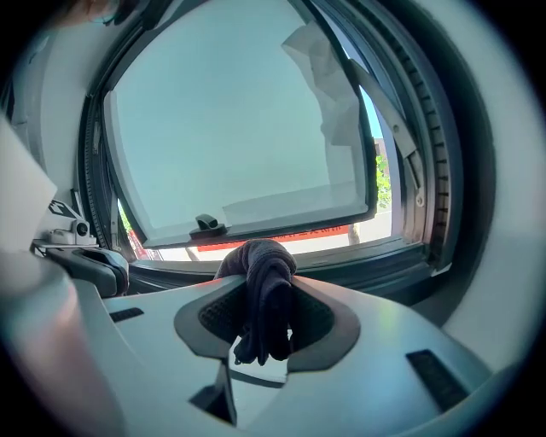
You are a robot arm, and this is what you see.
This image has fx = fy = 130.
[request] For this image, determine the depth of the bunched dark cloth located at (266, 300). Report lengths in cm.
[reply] Maybe 7.4 cm.
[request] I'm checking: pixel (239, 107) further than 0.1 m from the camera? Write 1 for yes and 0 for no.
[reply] 1
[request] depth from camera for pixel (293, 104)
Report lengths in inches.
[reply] The depth is 8.0 in.
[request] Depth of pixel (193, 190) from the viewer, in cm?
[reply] The depth is 31.6 cm.
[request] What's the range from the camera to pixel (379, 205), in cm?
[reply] Roughly 21.2 cm.
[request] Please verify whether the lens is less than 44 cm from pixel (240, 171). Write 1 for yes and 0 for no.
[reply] 1
